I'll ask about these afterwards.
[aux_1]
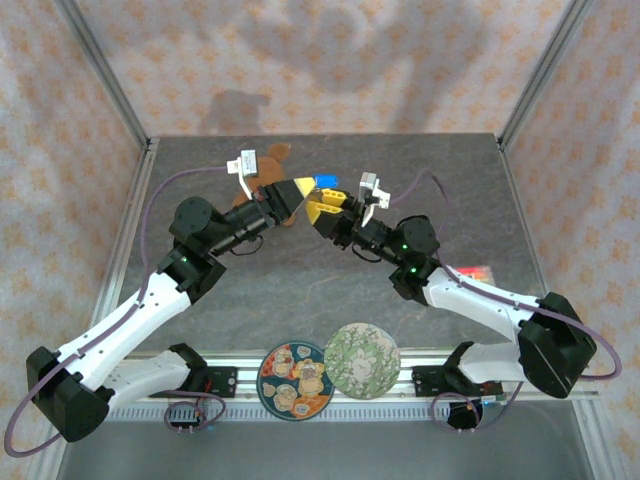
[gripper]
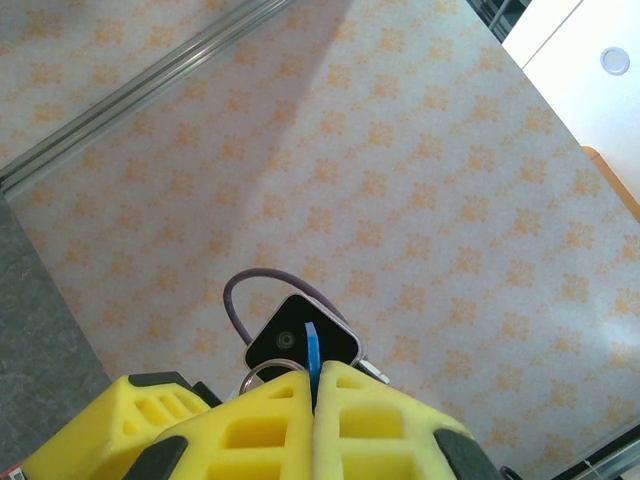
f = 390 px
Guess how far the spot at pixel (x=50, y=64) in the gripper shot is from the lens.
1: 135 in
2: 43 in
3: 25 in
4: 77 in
3: 25 in
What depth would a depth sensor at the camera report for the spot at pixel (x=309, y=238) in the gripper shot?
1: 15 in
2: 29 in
2: 29 in
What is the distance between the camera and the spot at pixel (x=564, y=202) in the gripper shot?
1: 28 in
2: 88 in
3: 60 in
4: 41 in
1: 28 in
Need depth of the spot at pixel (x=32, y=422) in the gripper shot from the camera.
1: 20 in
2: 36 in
1: 20 in
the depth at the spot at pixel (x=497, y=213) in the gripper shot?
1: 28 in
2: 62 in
1: 28 in
